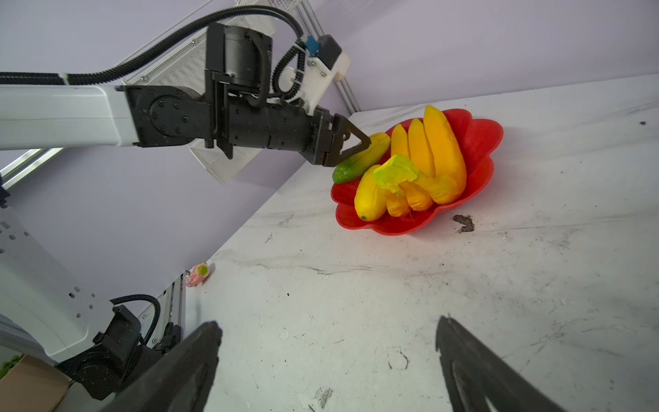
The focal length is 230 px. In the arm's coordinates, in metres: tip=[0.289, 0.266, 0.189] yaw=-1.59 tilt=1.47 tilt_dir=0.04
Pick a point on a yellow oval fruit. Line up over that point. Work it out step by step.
Yellow oval fruit: at (369, 198)
Going straight down, the gripper lands: below the picture
Gap right in the picture ~ 0.014 m
Gap up in the picture ~ 0.227 m
Picture right, in the arm's axes = (cos(yaw), sin(yaw)) = (cos(-1.59), sin(-1.59)) = (-0.019, -1.000)
Picture up, in the arm's axes = (-sin(yaw), cos(yaw)) = (1.000, -0.019)
Move = gap right * picture right + gap up * picture up = 0.014 * (-0.019, -1.000) + 0.227 * (1.000, -0.019) = (0.227, -0.018) m
Goal = tip + move = (0.289, 0.266) + (0.227, -0.018) = (0.516, 0.248) m
Length of the move = sqrt(0.227**2 + (-0.018)**2) = 0.228 m
Lined up already (within 0.02 m)? 0.228 >= 0.02, so no
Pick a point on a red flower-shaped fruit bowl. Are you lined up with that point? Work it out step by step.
Red flower-shaped fruit bowl: at (479, 133)
Going straight down, the gripper lands: below the picture
Gap right in the picture ~ 0.181 m
Gap up in the picture ~ 0.258 m
Picture right, in the arm's axes = (cos(yaw), sin(yaw)) = (cos(-1.59), sin(-1.59)) = (-0.019, -1.000)
Picture up, in the arm's axes = (-sin(yaw), cos(yaw)) = (1.000, -0.019)
Move = gap right * picture right + gap up * picture up = 0.181 * (-0.019, -1.000) + 0.258 * (1.000, -0.019) = (0.255, -0.186) m
Goal = tip + move = (0.289, 0.266) + (0.255, -0.186) = (0.544, 0.080) m
Length of the move = sqrt(0.255**2 + (-0.186)**2) = 0.316 m
Lined up (within 0.02 m)? 0.316 >= 0.02, so no
